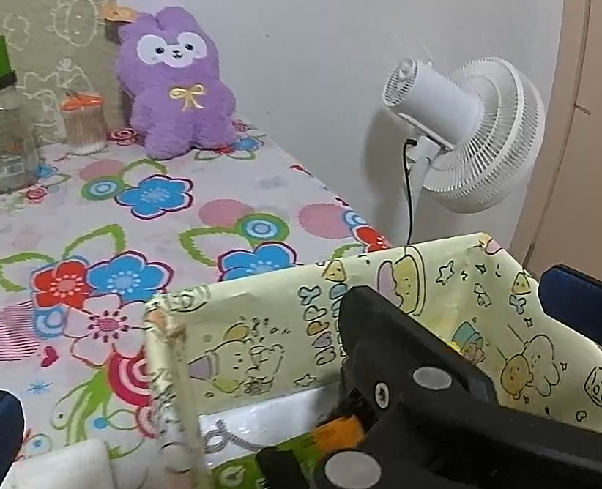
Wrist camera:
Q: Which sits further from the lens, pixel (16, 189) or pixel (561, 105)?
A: pixel (561, 105)
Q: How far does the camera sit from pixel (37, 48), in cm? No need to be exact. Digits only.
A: 50
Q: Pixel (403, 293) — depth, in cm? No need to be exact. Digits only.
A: 24
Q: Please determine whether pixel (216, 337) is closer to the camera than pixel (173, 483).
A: No
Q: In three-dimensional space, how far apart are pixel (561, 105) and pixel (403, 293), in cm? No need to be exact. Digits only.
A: 109
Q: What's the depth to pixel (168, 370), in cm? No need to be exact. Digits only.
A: 16
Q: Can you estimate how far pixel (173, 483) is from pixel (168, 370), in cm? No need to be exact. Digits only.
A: 5
